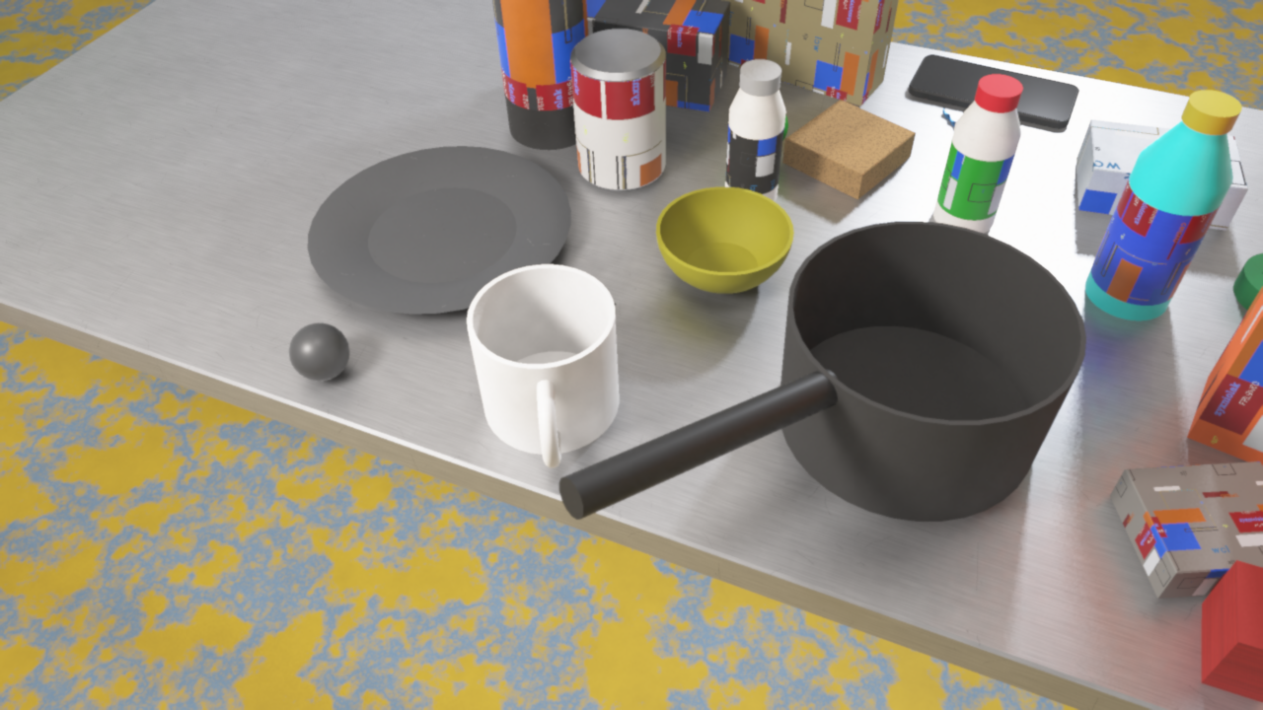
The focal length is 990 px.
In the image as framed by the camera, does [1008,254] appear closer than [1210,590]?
No

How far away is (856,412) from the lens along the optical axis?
54.3cm

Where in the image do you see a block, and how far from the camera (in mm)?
(1234, 633), 493 mm

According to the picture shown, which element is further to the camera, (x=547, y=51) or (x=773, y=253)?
(x=547, y=51)

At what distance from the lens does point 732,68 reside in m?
0.946

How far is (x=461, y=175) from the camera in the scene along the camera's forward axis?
82.5cm

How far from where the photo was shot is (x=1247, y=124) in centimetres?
86.3

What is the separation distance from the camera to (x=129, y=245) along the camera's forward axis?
0.786 metres

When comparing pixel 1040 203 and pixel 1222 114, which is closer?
pixel 1222 114

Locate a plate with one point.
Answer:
[436,228]

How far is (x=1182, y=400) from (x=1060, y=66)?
1.851 metres

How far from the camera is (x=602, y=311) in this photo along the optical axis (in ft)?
2.072

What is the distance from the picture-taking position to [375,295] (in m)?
0.720

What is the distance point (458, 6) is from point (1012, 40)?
1.731 m

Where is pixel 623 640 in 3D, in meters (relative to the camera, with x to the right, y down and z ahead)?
(-0.011, 0.380, 1.311)

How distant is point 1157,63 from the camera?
88.70 inches

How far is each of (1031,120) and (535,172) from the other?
0.439m

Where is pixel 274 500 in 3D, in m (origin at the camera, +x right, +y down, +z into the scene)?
(-0.535, 0.218, 1.479)

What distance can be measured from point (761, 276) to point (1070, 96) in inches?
15.67
